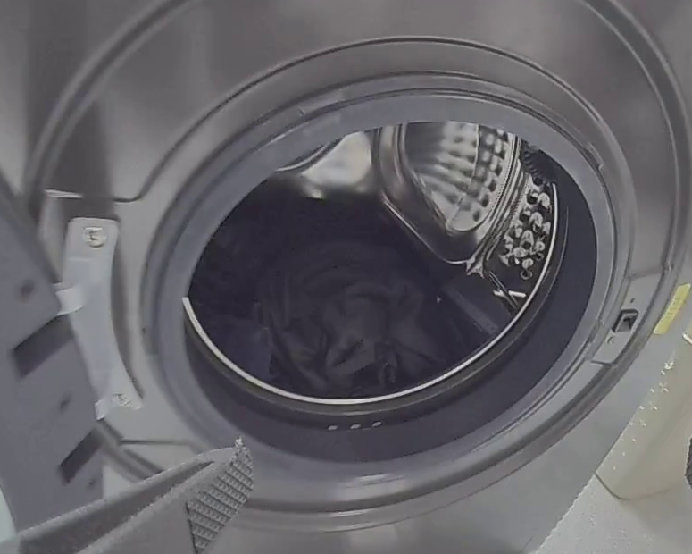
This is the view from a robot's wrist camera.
Looking through the camera, the surface at (663, 354) is about 37.7 cm away.
The distance from the camera to the surface at (384, 403) is 43.2 cm.
The distance between the lens and the surface at (254, 147) is 20.8 cm.
The image puts the surface at (562, 398) at a depth of 38.0 cm.
The image puts the surface at (40, 206) at a depth of 20.6 cm.
The surface at (254, 147) and the surface at (562, 125) sit about 16.4 cm from each other.
In the real scene, the surface at (289, 543) and the surface at (663, 354) are separated by 39.6 cm, point to point.
